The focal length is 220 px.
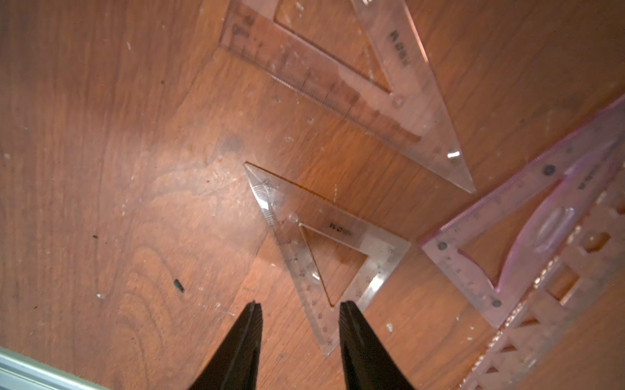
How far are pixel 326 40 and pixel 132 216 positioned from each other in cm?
11.9

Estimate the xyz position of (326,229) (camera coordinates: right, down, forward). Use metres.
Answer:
(0.010, 0.017, 0.108)

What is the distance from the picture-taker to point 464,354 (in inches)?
5.29

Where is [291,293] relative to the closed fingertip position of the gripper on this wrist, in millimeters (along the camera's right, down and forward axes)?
(-8, 2, 28)

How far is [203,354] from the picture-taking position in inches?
5.67

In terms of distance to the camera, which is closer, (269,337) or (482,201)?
(482,201)

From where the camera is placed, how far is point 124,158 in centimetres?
10.1

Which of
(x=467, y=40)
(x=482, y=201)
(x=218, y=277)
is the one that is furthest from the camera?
(x=218, y=277)

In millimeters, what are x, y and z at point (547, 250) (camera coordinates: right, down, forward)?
(119, 26, 108)

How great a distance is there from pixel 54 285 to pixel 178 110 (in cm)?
13.2

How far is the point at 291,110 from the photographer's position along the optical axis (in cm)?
9.0

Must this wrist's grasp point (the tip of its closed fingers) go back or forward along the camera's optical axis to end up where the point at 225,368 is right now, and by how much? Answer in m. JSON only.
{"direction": "back", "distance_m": 0.033}

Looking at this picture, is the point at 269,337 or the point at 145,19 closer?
the point at 145,19

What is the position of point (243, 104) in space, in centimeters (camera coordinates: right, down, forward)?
(-2.6, -3.4, 9.0)

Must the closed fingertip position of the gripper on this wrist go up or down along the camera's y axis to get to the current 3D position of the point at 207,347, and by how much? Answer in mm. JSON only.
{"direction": "down", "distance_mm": 43}

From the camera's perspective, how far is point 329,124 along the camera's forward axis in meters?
0.092

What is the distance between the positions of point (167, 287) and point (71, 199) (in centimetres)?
6.3

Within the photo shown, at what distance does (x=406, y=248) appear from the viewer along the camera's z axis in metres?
0.110

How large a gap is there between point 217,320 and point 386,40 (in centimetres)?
15.9

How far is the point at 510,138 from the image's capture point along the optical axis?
0.090 metres

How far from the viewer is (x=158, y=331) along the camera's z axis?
0.138 m

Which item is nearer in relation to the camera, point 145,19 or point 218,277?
point 145,19

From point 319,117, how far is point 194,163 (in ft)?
0.195

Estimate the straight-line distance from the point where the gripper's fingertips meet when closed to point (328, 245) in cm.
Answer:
3.2

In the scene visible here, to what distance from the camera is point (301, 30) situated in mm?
81

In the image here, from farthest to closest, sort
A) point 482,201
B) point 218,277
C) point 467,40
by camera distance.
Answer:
point 218,277 → point 482,201 → point 467,40

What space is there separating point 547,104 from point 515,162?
0.073 feet
